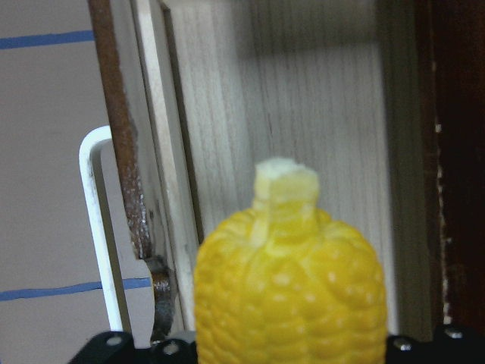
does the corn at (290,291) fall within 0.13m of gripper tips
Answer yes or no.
Yes.

